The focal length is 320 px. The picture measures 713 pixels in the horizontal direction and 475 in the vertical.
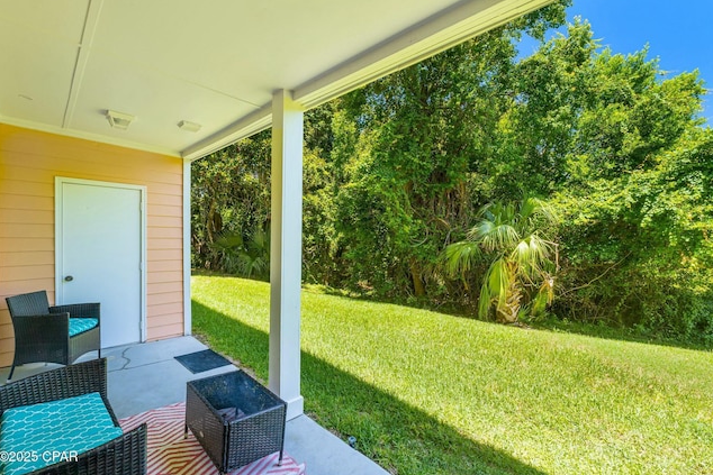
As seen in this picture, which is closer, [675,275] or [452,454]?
[452,454]

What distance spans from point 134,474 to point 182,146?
3849mm

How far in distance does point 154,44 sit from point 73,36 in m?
0.40

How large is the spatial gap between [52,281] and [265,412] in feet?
10.8

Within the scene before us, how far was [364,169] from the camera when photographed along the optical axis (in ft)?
22.9

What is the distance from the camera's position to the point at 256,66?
210 cm

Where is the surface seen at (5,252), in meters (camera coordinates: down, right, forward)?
(0.15, -3.54, 3.23)

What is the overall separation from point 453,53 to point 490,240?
13.9 feet

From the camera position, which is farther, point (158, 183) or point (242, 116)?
point (158, 183)

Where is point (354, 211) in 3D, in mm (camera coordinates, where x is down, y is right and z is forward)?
(-602, -39, 7538)

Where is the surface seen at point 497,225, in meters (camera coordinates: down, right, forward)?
(-0.20, 2.34, 5.33)

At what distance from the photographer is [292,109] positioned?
96.7 inches

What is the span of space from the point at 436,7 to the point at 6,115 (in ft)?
13.3

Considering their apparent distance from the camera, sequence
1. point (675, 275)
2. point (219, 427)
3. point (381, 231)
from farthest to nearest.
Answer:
1. point (381, 231)
2. point (675, 275)
3. point (219, 427)

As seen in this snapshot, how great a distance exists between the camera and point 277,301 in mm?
2432

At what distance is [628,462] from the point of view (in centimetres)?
208

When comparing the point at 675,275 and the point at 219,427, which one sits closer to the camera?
the point at 219,427

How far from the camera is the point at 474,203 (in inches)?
272

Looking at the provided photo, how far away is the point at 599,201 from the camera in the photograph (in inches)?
208

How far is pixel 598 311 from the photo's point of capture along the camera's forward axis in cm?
585

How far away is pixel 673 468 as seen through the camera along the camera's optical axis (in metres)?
2.04

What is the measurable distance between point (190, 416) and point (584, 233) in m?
6.19

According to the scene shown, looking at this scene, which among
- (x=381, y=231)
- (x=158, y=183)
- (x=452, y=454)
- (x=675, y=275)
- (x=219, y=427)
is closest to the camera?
(x=219, y=427)
